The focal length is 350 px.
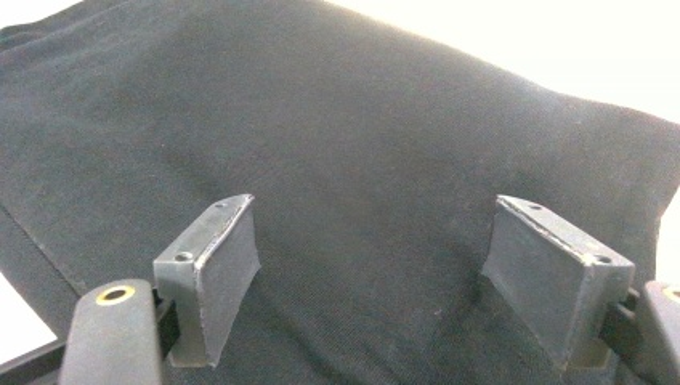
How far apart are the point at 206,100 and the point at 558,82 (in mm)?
187

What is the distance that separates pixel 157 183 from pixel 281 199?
0.061 m

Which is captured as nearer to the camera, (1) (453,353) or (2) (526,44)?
(1) (453,353)

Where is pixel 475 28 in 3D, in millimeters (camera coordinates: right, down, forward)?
(82, -99, 208)

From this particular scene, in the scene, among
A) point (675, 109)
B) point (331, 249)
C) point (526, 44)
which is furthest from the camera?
point (526, 44)

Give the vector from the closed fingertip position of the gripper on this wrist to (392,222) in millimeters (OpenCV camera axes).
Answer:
(13, 3, 29)

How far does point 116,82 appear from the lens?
7.61 inches

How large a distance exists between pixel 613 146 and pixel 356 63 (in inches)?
5.16

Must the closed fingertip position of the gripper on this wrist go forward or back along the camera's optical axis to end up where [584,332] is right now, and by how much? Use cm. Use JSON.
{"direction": "back", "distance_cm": 4.4}

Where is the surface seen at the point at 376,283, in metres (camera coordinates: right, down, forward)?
(0.013, 0.031, 0.120)

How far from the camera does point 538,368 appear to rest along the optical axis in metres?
0.097

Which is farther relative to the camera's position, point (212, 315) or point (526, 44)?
point (526, 44)

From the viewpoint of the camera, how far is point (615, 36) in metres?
0.200

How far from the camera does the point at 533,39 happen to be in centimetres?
20.1

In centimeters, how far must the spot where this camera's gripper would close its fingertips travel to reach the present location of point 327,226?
3.0

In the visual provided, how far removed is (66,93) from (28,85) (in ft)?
0.088

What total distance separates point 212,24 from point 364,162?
0.453 feet

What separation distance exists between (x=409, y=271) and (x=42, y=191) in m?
0.170

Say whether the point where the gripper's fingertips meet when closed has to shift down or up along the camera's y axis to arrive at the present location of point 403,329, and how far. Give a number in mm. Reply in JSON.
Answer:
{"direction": "down", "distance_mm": 34}

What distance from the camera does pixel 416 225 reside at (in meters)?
0.140

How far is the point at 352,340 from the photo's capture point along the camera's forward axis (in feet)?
0.346

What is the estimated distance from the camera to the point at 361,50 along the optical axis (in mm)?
200

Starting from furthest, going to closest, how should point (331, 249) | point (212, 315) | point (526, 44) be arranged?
point (526, 44) > point (331, 249) > point (212, 315)

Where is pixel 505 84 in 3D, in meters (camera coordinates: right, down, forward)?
(0.087, -0.057, 0.180)

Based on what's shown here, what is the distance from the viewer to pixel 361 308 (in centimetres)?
11.3

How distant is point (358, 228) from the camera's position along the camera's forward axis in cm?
13.9

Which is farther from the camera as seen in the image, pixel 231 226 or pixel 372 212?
pixel 372 212
